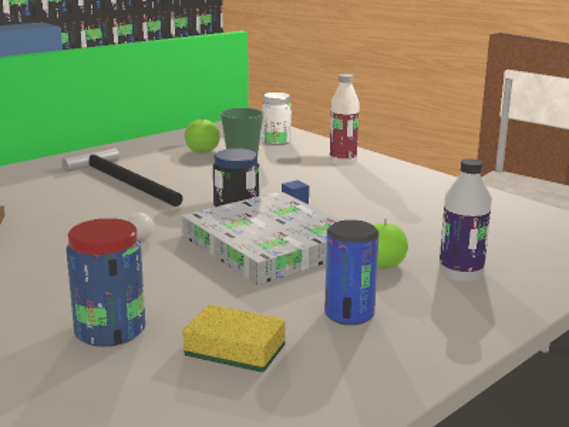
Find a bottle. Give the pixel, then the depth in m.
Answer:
(344, 123), 1.565 m

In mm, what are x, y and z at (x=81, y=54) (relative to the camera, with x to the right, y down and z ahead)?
(-420, -330, 1648)

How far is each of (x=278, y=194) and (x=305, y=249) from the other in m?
0.227

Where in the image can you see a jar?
(105,282)

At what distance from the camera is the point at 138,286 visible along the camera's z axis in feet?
3.106

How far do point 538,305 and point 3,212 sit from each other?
34.02 inches

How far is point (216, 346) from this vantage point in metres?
0.908

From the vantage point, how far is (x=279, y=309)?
1.035m

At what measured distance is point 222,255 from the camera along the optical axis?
3.811 ft

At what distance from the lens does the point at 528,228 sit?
1.295m

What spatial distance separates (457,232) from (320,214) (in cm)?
25.0

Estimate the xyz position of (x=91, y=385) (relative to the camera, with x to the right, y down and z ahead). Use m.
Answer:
(-0.210, 0.188, 0.878)

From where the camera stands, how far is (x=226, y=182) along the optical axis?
1.324m

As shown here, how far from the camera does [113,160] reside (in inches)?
62.77

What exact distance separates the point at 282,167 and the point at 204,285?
53.5 cm

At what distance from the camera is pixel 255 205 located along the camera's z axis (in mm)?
1287
